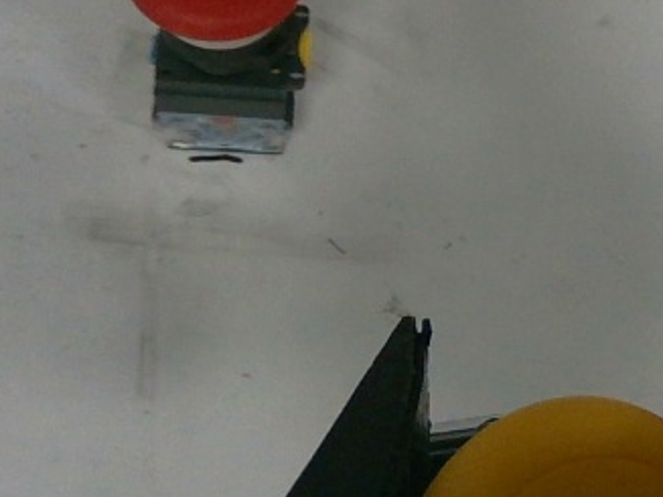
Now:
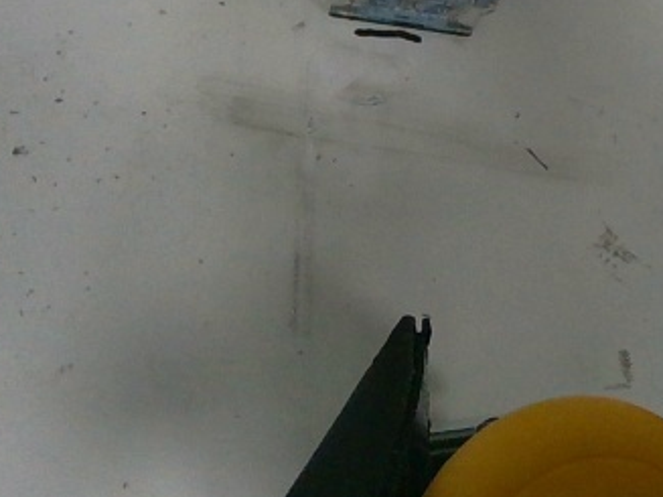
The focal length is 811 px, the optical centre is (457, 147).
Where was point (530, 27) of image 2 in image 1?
[331, 142]
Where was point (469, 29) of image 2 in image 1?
[280, 149]
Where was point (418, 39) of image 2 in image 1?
[240, 160]
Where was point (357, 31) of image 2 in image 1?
[191, 158]
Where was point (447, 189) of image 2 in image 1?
[262, 276]
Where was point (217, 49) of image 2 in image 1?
[79, 182]
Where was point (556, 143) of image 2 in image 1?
[352, 232]
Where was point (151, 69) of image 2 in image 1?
[25, 202]
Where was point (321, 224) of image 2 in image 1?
[162, 311]
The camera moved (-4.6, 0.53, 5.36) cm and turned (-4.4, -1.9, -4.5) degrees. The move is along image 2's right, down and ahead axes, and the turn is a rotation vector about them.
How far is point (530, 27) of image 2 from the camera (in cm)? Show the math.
Same point in image 1: (331, 142)
Lens distortion: small
Corrected for the turn = (331, 142) rotated by (4.4, 1.9, 4.5) degrees = (361, 71)
Parallax in x = 361 − 530 = -169 px
Pixels from centre = 361 − 457 = -96 px
Depth = (focal length × move right − pixels from centre × move ahead) ÷ parallax = (811 × (-4.6) − (-96) × 5.36) ÷ (-169) = (-3730.6 − (-514.56)) ÷ (-169) = -3216.04 ÷ (-169) = 19.0 cm
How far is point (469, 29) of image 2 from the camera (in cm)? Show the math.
Same point in image 1: (280, 149)
Lens distortion: small
Corrected for the turn = (280, 149) rotated by (4.4, 1.9, 4.5) degrees = (310, 74)
Parallax in x = 310 − 469 = -159 px
Pixels from centre = 310 − 457 = -147 px
Depth = (focal length × move right − pixels from centre × move ahead) ÷ parallax = (811 × (-4.6) − (-147) × 5.36) ÷ (-159) = (-3730.6 − (-787.92)) ÷ (-159) = -2942.68 ÷ (-159) = 18.5 cm
